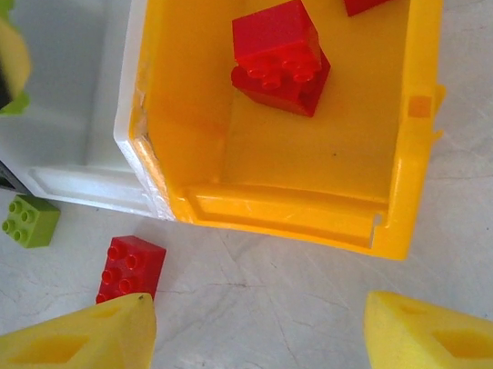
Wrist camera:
Measured horizontally, which is nearer the left border of the photo: the red double brick @ (279, 56) or the single red brick @ (131, 269)?
a. the single red brick b. the red double brick

a

Picture this frame reflected across its vertical center line. On which side of the green brick @ (29, 221), left or right, does the red double brick @ (279, 56) land?
a. right b. left

b

Is there more horizontal room between the green brick @ (29, 221) and the right edge of the photo than between it and the left edge?
a. no b. yes

b

Would a depth camera at this viewpoint give the red double brick @ (279, 56) a greater depth reading than the single red brick @ (131, 269)?
a. no b. yes

a

If the red double brick @ (279, 56) is ranked as more distant from the camera than the green brick @ (29, 221), is that ranking wrong or correct?
a. correct b. wrong

b

If a spotlight crossed the photo starting at the left edge, would it light the single red brick @ (131, 269) after or before lighting the centre?
a. before b. after

a

